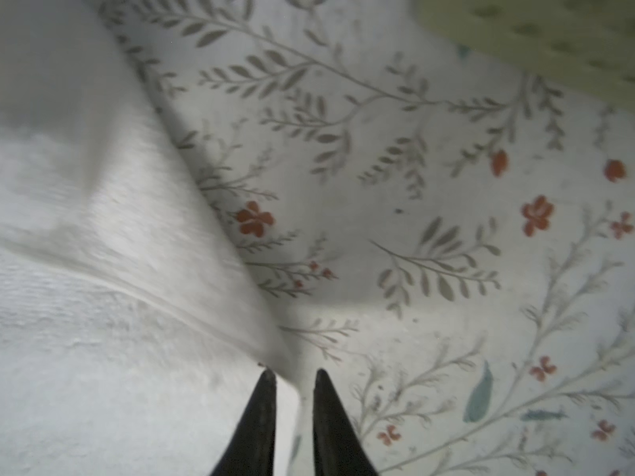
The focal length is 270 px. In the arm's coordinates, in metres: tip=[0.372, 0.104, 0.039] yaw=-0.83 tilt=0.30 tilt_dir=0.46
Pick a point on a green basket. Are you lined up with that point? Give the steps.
Green basket: at (612, 48)
Where the gripper would land: (288, 337)
Error right in the picture ≈ 0.094 m
Error up in the picture ≈ 0.103 m
Picture right, in the arm's axes = (cos(yaw), sin(yaw)) = (cos(-0.83), sin(-0.83)) = (0.675, -0.738)
Picture up, in the arm's axes = (-sin(yaw), cos(yaw)) = (0.738, 0.675)
Move = error right * picture right + error up * picture up = 0.094 * (0.675, -0.738) + 0.103 * (0.738, 0.675) = (0.139, 0.000) m
New position = tip + move = (0.372, 0.104) + (0.139, 0.000) = (0.511, 0.104) m
Distance to move = sqrt(0.139^2 + 0.000^2) = 0.139 m
Lined up (within 0.02 m)? 0.139 >= 0.02, so no
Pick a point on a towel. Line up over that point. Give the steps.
Towel: at (104, 331)
Where the gripper would land: (288, 337)
Error right in the picture ≈ -0.075 m
Error up in the picture ≈ 0.009 m
Picture right, in the arm's axes = (cos(yaw), sin(yaw)) = (cos(-0.83), sin(-0.83)) = (0.675, -0.738)
Picture up, in the arm's axes = (-sin(yaw), cos(yaw)) = (0.738, 0.675)
Move = error right * picture right + error up * picture up = -0.075 * (0.675, -0.738) + 0.009 * (0.738, 0.675) = (-0.044, 0.061) m
New position = tip + move = (0.372, 0.104) + (-0.044, 0.061) = (0.328, 0.165) m
Distance to move = sqrt((-0.044)^2 + 0.061^2) = 0.075 m
Lined up before moving (within 0.02 m)? 0.075 >= 0.02, so no
